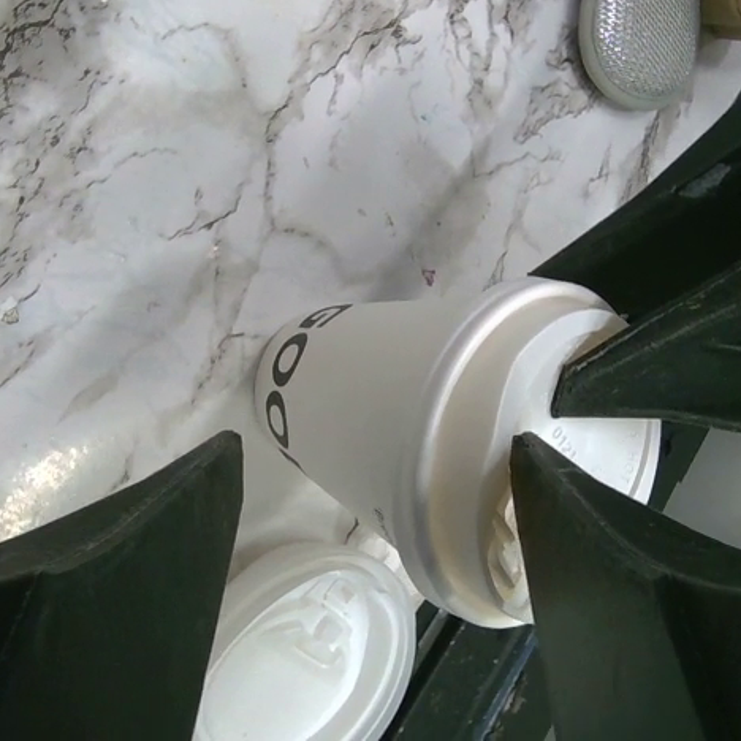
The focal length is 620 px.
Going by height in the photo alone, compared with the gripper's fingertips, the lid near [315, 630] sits lower.
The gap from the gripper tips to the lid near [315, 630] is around 5 inches.
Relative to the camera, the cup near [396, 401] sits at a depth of 5 inches.
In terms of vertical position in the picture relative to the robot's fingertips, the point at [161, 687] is further down.
